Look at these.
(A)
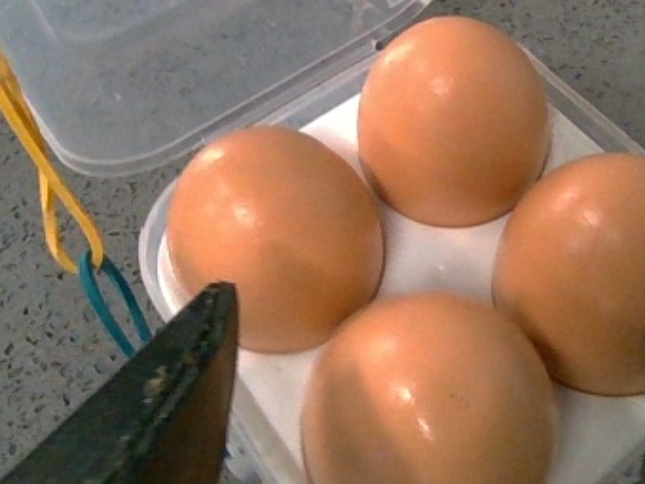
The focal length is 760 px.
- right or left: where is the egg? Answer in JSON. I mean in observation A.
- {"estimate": "right"}
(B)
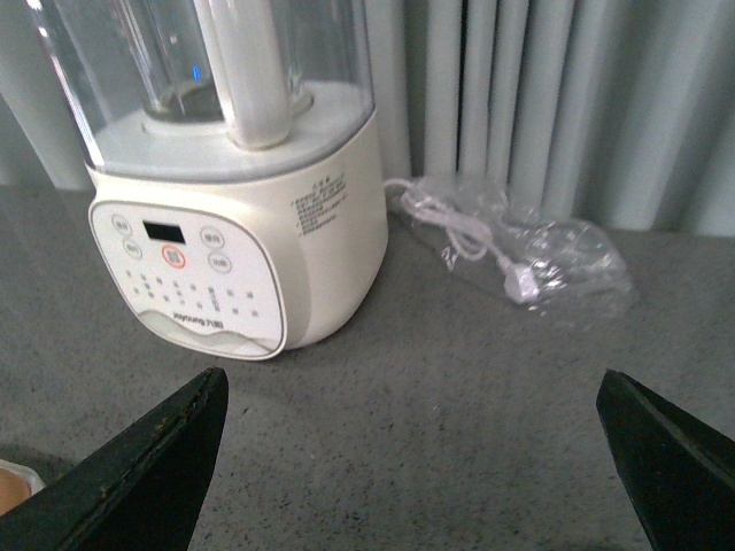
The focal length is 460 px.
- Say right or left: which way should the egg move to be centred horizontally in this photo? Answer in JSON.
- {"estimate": "right"}
